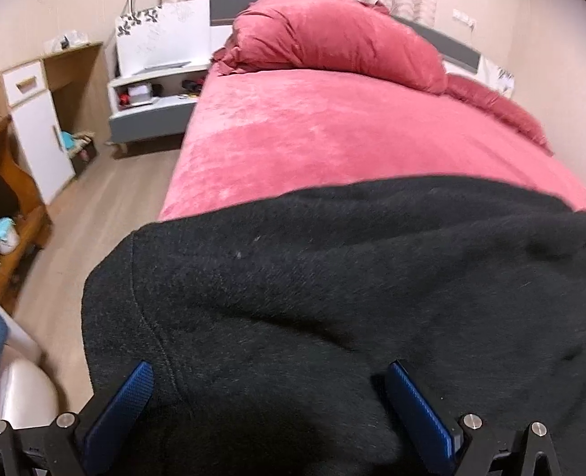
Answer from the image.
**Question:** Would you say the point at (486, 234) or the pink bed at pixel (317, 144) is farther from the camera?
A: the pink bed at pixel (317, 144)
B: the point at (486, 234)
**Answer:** A

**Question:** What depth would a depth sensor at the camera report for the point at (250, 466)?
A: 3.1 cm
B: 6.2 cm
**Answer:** B

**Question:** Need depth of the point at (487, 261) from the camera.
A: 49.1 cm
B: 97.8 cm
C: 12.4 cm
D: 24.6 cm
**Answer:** C

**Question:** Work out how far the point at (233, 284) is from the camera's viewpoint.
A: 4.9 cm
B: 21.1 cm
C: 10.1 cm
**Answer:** C

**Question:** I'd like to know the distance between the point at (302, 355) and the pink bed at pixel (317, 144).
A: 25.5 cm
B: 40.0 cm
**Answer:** A

